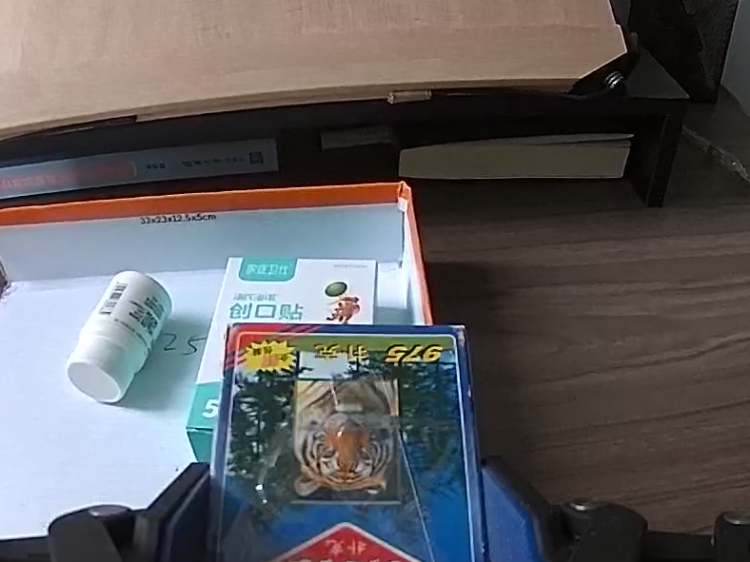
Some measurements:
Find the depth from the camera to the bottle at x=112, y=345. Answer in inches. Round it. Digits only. 12
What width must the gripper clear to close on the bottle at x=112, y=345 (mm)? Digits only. 32
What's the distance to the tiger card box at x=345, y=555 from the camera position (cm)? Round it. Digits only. 12
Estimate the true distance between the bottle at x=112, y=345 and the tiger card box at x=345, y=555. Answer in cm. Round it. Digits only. 20
